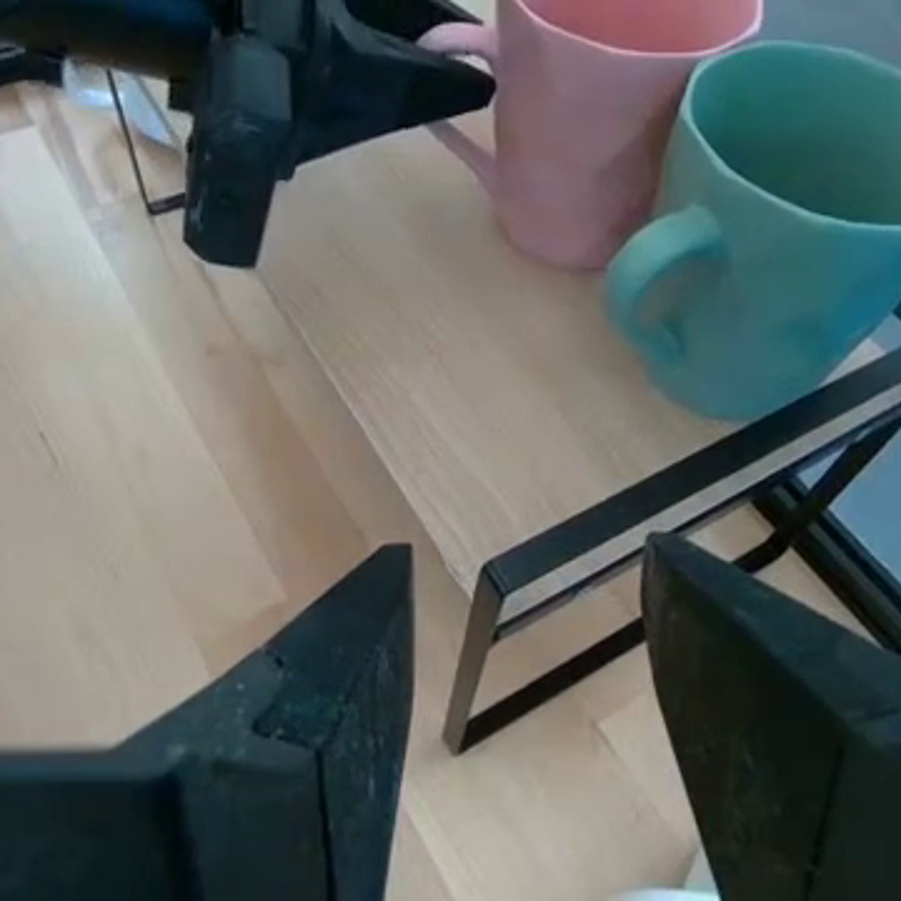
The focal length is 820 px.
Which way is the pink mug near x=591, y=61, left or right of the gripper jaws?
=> right
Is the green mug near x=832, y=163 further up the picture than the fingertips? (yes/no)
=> Yes.
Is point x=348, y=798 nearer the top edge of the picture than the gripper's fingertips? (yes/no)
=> No.
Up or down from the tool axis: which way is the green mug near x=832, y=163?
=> up
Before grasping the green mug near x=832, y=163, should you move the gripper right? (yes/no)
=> Yes.
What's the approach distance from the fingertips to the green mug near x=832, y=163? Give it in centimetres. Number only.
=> 18.1
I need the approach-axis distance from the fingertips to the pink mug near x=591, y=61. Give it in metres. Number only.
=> 0.176
